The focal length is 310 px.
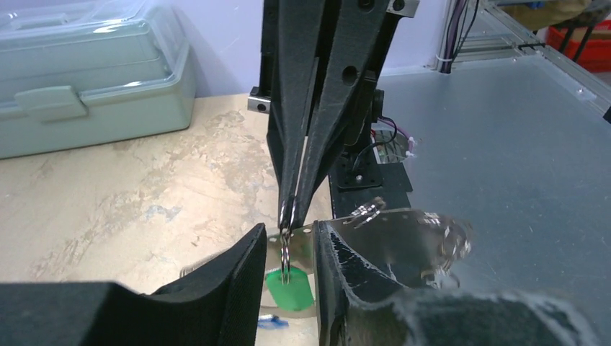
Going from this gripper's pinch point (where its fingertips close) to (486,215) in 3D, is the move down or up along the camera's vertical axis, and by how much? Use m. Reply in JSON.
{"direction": "down", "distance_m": 0.031}

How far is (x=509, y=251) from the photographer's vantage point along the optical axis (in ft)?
1.25

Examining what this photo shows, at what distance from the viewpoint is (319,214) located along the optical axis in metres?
0.46

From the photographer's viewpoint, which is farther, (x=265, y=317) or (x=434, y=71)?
(x=434, y=71)

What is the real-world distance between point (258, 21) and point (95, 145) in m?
0.43

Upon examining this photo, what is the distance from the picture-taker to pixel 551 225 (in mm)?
405

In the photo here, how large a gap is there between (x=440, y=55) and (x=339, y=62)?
0.67m

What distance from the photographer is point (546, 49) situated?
76.8 cm

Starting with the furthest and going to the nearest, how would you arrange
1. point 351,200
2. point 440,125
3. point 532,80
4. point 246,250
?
point 532,80, point 440,125, point 351,200, point 246,250

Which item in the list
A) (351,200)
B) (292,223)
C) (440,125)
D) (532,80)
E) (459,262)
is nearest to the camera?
(292,223)

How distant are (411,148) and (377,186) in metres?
0.11

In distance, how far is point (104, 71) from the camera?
521 millimetres

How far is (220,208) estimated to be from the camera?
477 mm

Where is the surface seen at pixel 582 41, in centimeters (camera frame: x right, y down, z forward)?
(124.9, -61.6, 140.7)

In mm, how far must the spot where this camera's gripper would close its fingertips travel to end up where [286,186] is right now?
20

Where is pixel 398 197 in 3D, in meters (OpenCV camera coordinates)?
(0.130, 0.032, 0.459)

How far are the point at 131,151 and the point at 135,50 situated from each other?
192mm

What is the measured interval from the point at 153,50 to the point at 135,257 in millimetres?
340

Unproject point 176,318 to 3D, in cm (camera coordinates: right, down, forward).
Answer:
(-2.0, 2.1, 4.5)

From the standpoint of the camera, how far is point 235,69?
746 mm

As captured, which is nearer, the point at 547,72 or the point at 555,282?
the point at 555,282

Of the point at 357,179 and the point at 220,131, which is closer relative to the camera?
the point at 357,179

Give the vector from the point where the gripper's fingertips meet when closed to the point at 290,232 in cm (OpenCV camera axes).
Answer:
(-0.2, 0.3, 0.1)

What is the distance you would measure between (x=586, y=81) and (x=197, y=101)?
844mm

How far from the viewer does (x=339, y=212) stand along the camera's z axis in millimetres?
454

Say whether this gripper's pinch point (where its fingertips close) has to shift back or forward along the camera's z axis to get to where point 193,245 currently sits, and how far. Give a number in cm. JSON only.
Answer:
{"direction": "forward", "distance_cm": 28.3}

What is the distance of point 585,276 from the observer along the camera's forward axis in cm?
35.4
